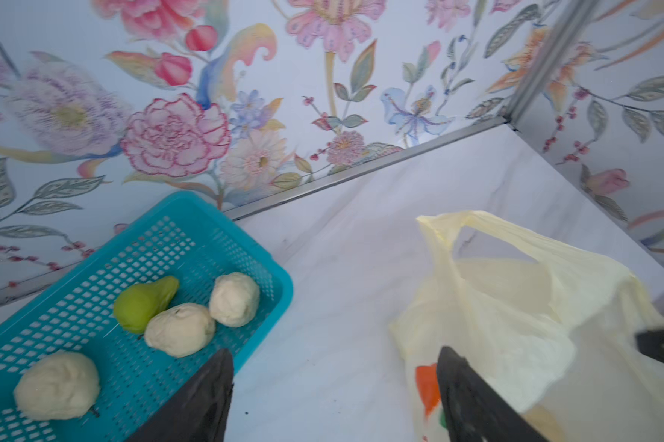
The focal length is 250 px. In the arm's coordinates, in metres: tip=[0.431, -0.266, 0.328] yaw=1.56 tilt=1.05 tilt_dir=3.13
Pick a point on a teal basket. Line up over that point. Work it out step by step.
Teal basket: at (229, 234)
Spot straight below the gripper: (337, 386)
Offset right in the image ~ -0.154 m
Offset up in the image ~ 0.176 m
Image right, in the arm's axes = (cos(yaw), sin(yaw)) = (cos(1.56), sin(1.56)) = (0.011, 1.000)
Image up, in the arm's axes = (-sin(yaw), cos(yaw)) = (-1.000, 0.011)
Move = offset right * image right + offset up * image up = -0.154 * (0.011, 1.000) + 0.176 * (-1.000, 0.011) = (-0.178, -0.152) m
New position = tip + move = (0.431, -0.266) + (-0.178, -0.152) = (0.253, -0.418) m
Length of the move = sqrt((-0.178)**2 + (-0.152)**2) = 0.234 m
Already lined up (within 0.02 m)? 0.234 >= 0.02, so no
